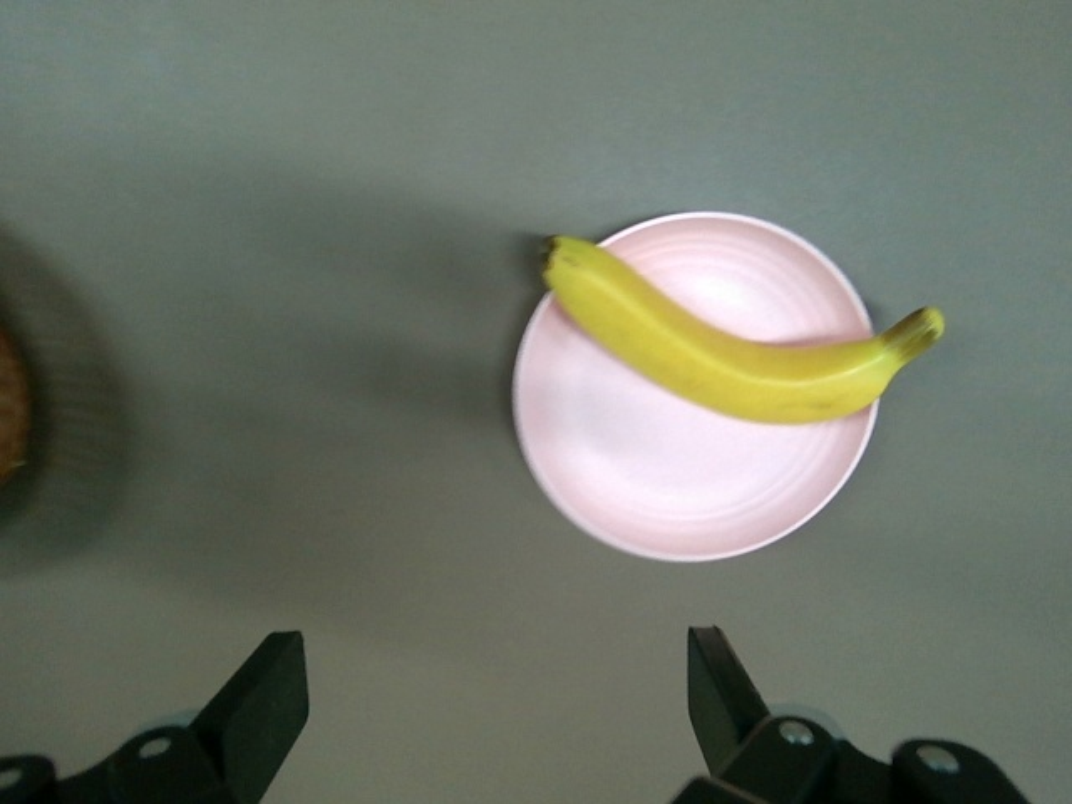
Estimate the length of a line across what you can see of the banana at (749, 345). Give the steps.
True span ≈ 16.8 cm
Edges: (566, 310), (895, 373)
Span in pixels = √((895 − 566)² + (373 − 310)²) = 335 px
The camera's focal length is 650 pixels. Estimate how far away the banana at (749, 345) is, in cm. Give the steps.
Distance from the camera = focal length × true span ÷ span in pixels = 650 × 16.8 ÷ 335 = 32.6 cm
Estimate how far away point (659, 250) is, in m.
0.346
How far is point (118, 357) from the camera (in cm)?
39.7
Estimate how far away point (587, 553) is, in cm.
41.0
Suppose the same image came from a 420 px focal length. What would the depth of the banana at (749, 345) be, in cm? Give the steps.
Distance from the camera = focal length × true span ÷ span in pixels = 420 × 16.8 ÷ 335 = 21.1 cm
